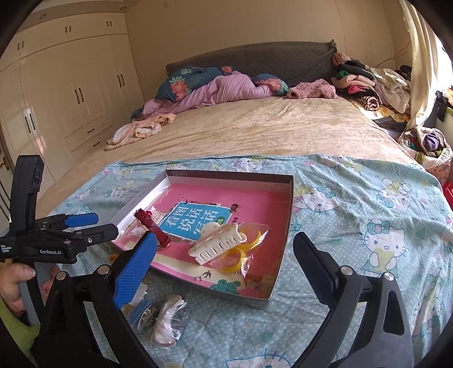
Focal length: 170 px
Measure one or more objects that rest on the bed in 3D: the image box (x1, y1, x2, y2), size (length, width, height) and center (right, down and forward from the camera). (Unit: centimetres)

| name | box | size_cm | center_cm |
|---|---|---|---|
| clear plastic bag | [189, 223, 269, 277] | [8.4, 6.9, 4.4] | [0.6, 7.9, 22.0] |

